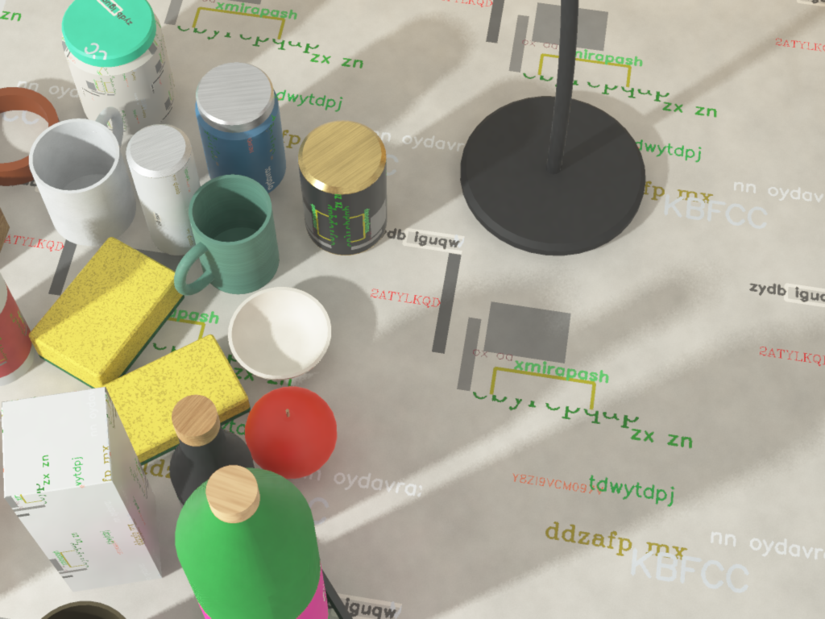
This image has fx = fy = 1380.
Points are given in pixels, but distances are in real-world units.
How far is the spot at pixel (x=283, y=301) away from the spot at pixel (x=169, y=229)? Reply in plain English.
Answer: Roughly 11.6 cm.
the depth at the jar @ (x=241, y=124)? Reply in plain English.
Answer: That's 115.9 cm.
From where this photo was taken, how far away is the mug @ (x=80, y=167)? Reply in plain English.
Answer: 125.5 cm.
Is the spot at pixel (x=593, y=117) less than 190 cm from the camera? Yes or no?
Answer: yes
depth from camera for the sponge @ (x=167, y=384)
Reply in plain English.
Answer: Roughly 114.8 cm from the viewpoint.
Work out how far the spot at pixel (x=569, y=513) is from the camera's viewpoint. Reply in plain English.
Answer: Depth: 112.6 cm.
From this vantage point, how far off is the spot at pixel (x=283, y=301)? Reply in plain English.
Answer: Close to 119.7 cm.
How far does the spot at pixel (x=673, y=590) lie from the point of view of this shot? Reply in plain English.
Answer: Somewhere near 109.7 cm.
